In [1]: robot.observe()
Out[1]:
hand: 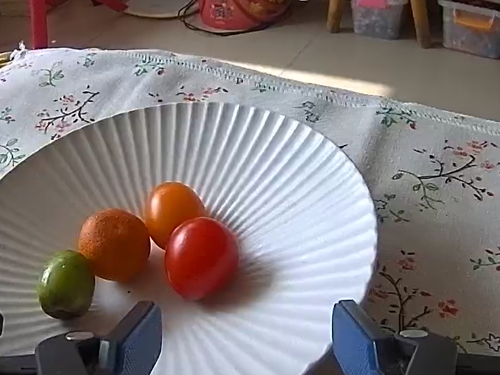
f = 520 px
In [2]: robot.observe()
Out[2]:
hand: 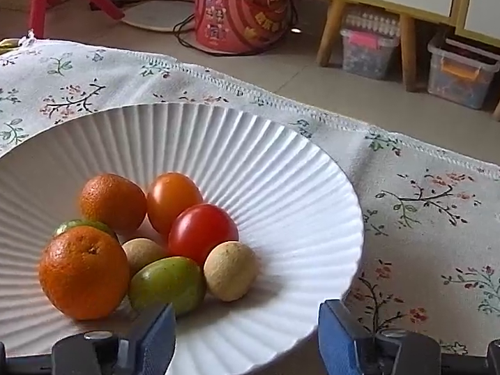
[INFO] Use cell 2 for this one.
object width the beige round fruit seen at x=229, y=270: 0.024 meters
